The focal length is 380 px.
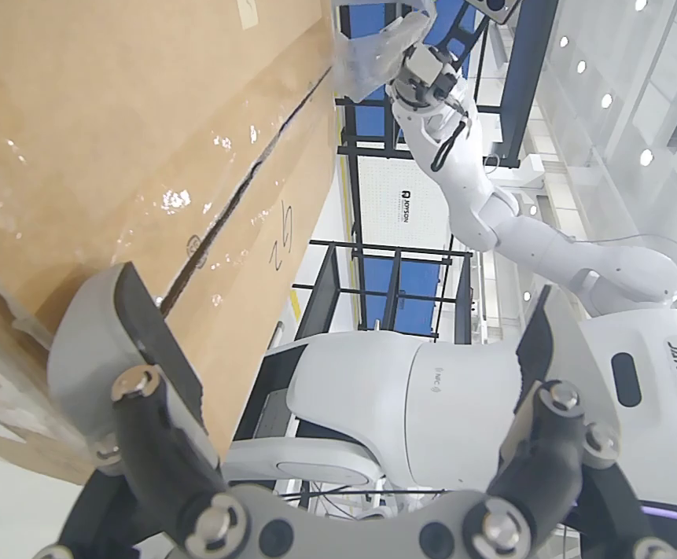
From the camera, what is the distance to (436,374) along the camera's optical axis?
20.83 inches

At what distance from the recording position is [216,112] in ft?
0.492

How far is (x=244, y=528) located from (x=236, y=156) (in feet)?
0.490

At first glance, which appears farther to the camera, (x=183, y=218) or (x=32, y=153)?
(x=183, y=218)

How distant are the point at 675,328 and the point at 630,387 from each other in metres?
0.100

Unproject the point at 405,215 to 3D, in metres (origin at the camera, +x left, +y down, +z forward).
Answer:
(-0.632, -0.609, 3.533)

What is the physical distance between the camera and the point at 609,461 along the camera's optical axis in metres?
0.070

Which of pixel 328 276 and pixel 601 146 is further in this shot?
pixel 601 146

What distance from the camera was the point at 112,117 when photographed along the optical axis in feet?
0.328

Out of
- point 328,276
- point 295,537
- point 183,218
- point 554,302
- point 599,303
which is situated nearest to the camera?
point 295,537

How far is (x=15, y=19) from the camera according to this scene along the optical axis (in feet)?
0.238

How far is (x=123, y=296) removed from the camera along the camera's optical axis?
8.6 centimetres

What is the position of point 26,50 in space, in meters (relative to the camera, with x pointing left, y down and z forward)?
(0.065, -0.048, 0.076)

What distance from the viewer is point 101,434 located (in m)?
0.082

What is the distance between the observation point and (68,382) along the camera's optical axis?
7.9 cm

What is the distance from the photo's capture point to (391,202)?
3.469 meters

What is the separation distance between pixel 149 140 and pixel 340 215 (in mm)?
3514

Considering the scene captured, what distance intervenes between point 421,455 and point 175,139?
504 millimetres

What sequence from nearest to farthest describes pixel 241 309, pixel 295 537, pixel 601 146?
1. pixel 295 537
2. pixel 241 309
3. pixel 601 146

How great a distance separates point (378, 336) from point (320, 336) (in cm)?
12.0

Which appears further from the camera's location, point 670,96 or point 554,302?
point 670,96

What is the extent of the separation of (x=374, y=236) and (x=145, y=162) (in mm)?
3755

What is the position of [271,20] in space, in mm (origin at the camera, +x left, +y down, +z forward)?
(34, -133, 189)
